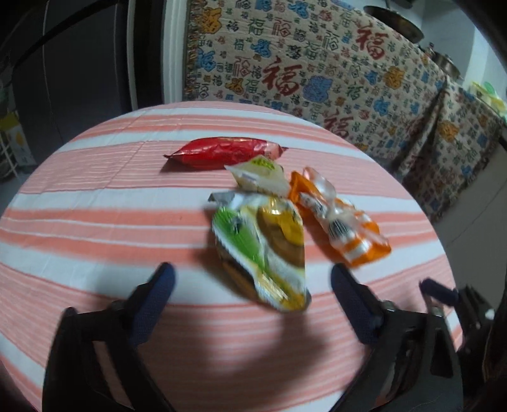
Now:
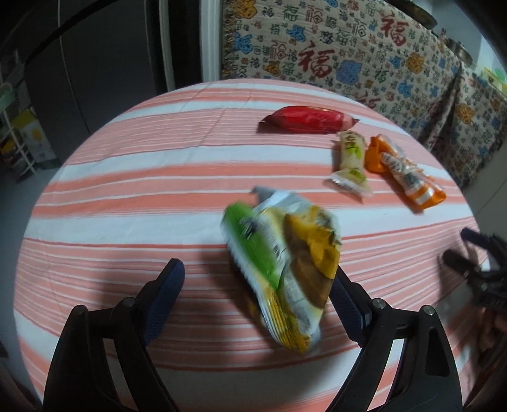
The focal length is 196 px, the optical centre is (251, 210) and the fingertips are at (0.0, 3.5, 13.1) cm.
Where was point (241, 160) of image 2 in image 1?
[131, 207]
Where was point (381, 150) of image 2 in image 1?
[299, 190]
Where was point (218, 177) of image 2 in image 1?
[107, 225]
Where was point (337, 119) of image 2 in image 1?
[256, 150]
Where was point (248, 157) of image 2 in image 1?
[139, 205]
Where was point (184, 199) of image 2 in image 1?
[79, 245]
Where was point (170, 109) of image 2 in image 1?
[101, 141]
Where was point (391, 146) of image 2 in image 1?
[316, 184]
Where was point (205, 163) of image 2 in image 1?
[102, 208]
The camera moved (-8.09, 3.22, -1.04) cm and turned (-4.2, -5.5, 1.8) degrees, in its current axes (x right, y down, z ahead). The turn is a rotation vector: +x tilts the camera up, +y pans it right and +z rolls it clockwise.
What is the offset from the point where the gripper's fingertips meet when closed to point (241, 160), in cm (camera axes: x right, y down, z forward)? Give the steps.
Same point in image 1: (131, 207)
Lens distortion: too large to triangulate
Depth ≈ 16.6 cm
Right of the camera = (x - centre x) * depth / focal length = (241 - 251) * 16.6 / 196 = -0.8 cm
Down from the camera = (y - centre y) * depth / focal length = (160 - 210) * 16.6 / 196 = -4.2 cm
From the fingertips = (right, down, depth) - fingertips = (-0.8, -4.2, 16.6) - (0.0, 3.5, 13.1) = (-0.8, -7.7, 3.5) cm
If I closed now, would that point be between the fingertips? no
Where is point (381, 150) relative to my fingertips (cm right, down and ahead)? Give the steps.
Same point in image 1: (299, 190)
Lens distortion: too large to triangulate
Depth ≈ 17.0 cm
Right of the camera ≈ 13.9 cm
Down from the camera ≈ -6.4 cm
From the fingertips = (right, down, depth) - fingertips = (13.9, -6.4, 17.0) - (0.0, 3.5, 13.1) = (13.9, -9.9, 3.9) cm
If I closed now, would that point be between the fingertips? no
